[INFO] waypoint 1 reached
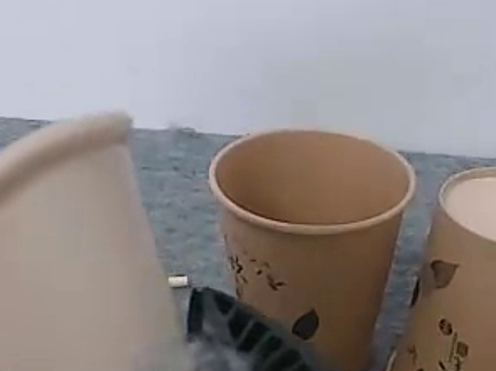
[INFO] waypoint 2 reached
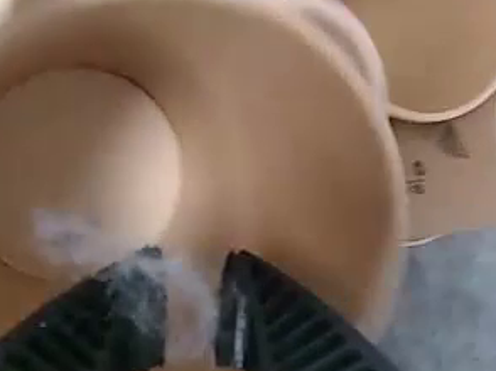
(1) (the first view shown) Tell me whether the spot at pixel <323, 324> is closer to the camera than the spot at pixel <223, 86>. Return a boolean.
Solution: True
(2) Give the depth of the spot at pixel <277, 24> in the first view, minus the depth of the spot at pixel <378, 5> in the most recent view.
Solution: 16.3 cm
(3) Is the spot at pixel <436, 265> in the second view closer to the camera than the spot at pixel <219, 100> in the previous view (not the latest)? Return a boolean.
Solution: True
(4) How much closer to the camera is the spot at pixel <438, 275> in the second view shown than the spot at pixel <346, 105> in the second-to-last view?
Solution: 14.9 cm
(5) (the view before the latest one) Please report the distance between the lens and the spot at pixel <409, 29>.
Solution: Roughly 44.5 cm
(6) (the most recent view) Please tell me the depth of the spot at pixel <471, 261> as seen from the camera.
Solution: Roughly 33.5 cm
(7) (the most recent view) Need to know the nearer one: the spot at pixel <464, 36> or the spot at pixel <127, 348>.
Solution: The spot at pixel <127, 348>
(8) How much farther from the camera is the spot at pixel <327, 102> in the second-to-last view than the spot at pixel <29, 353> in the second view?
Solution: 37.5 cm
